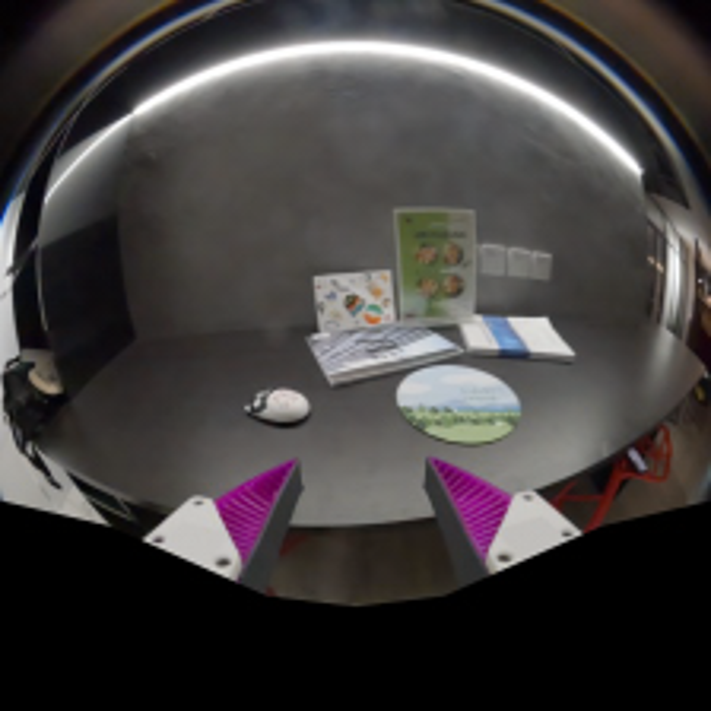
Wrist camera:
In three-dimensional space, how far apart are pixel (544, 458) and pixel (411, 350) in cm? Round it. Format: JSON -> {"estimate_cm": 36}
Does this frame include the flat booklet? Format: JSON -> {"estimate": true}
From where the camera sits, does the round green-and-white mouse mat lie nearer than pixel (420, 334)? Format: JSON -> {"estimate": true}
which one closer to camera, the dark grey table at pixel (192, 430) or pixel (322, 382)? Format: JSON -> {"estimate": "dark grey table at pixel (192, 430)"}
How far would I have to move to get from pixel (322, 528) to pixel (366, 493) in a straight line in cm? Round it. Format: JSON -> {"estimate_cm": 7}
